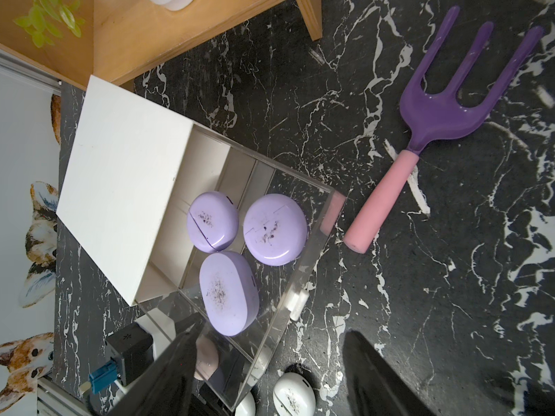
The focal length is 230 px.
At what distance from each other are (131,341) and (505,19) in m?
0.418

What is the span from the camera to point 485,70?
0.710 ft

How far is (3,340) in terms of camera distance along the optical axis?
0.525 meters

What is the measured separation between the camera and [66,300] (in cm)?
53.2

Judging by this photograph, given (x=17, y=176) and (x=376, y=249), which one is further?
(x=17, y=176)

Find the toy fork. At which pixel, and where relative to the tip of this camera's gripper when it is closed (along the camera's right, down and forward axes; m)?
(444,108), offset (0.156, -0.137, 0.126)

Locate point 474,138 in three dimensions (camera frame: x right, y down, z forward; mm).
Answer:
(178, -58, 217)

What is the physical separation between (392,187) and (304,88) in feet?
0.508

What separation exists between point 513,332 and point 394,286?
91 millimetres

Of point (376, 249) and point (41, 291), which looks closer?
point (376, 249)

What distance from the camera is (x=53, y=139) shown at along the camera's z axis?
61.8 centimetres

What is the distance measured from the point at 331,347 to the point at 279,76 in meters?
0.316

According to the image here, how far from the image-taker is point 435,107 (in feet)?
0.731

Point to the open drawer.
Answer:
[325,216]

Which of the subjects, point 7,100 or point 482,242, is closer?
point 482,242

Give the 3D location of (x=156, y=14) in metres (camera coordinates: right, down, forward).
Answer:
(-0.160, -0.239, 0.305)

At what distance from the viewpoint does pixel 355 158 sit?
0.261 m

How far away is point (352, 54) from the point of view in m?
0.267

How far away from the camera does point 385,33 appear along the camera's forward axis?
25.3 cm
